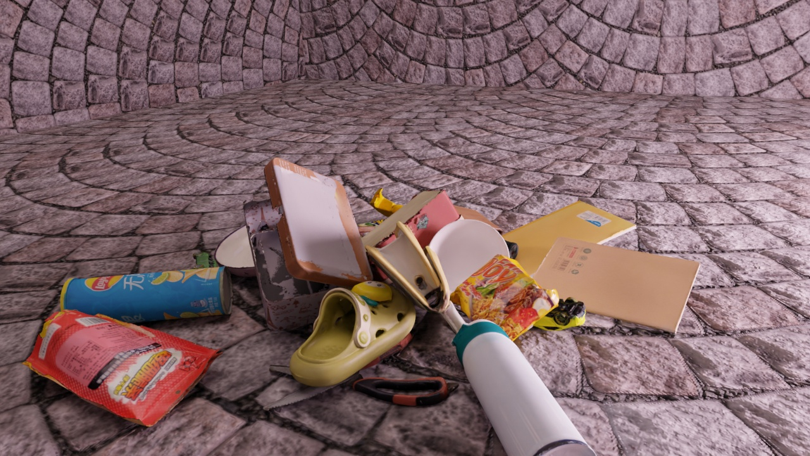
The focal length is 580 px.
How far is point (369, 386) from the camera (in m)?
0.657
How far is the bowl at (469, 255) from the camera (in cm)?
85.6
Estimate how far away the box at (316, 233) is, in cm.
77.2
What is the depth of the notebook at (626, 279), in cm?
82.8
